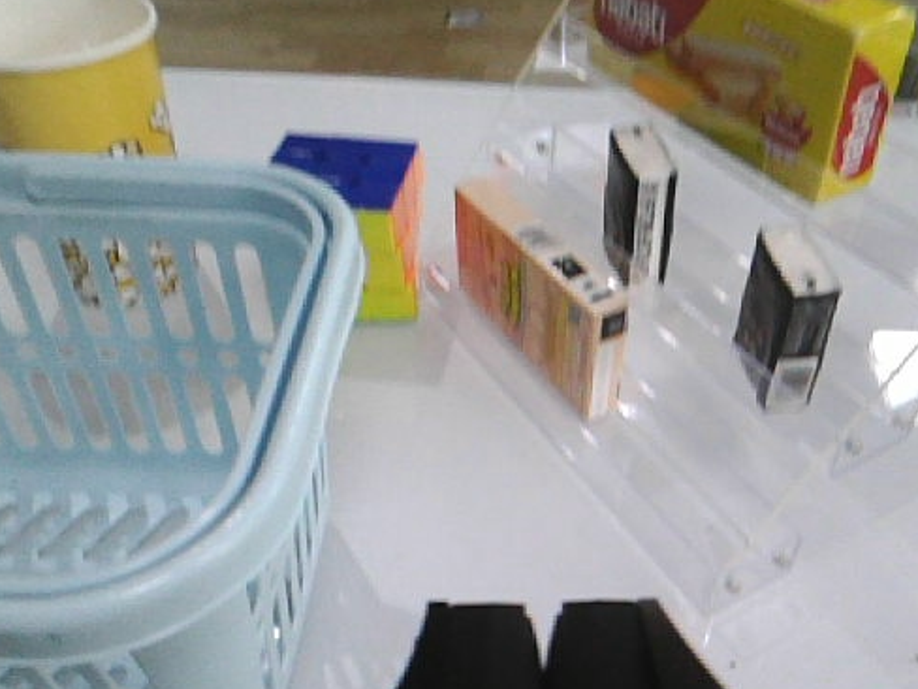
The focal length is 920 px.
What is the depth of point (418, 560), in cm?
47.4
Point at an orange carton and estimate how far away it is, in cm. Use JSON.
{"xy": [542, 294], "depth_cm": 52.2}
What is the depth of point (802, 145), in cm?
44.1
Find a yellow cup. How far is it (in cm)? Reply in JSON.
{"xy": [68, 68], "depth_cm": 48.6}
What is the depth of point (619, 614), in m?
0.107
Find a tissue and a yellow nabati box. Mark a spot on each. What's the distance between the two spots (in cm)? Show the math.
Tissue: at (787, 317), depth ≈ 40.4 cm
Yellow nabati box: at (777, 68), depth ≈ 43.4 cm
Difference in the image plane ≈ 11.9 cm
Depth difference = 43.4 − 40.4 = 3.0 cm
Straight-line distance = √(difference in the image plane² + depth difference²) = √(11.9² + 3.0²) = 12.3 cm
